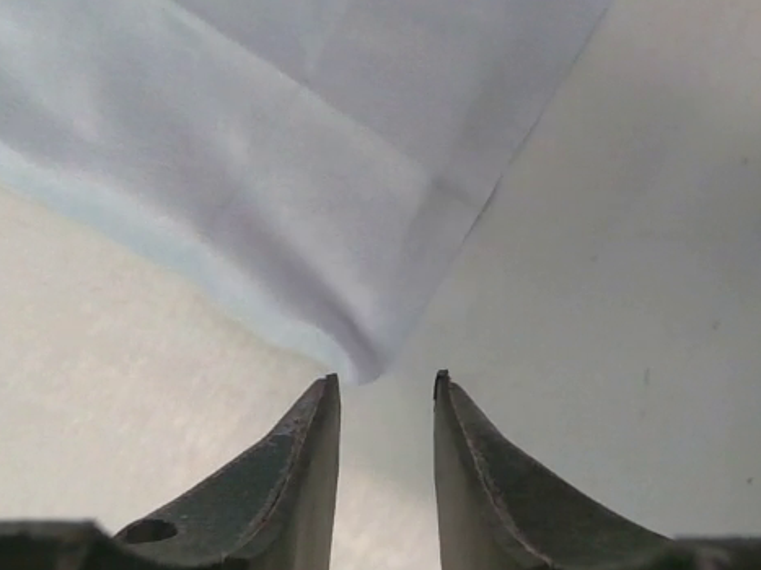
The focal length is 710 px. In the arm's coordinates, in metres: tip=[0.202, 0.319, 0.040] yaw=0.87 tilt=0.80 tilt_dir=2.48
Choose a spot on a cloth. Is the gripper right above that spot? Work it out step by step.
Cloth: pixel (268, 109)
Where the gripper would land: (390, 374)
Error right in the image ≈ -0.031 m
Error up in the image ≈ 0.067 m
Image right, in the arm's axes = (cos(yaw), sin(yaw)) = (cos(0.87), sin(0.87)) = (0.645, 0.764)
Image up, in the arm's axes = (-sin(yaw), cos(yaw)) = (-0.764, 0.645)
Move = error right × image right + error up × image up = -0.031 × (0.645, 0.764) + 0.067 × (-0.764, 0.645) = (-0.071, 0.020) m
New position = tip + move = (0.202, 0.319) + (-0.071, 0.020) = (0.131, 0.339) m
Distance to move = √((-0.071)² + 0.020²) = 0.074 m
Lined up (within 0.02 m)? 0.074 ≥ 0.02, so no
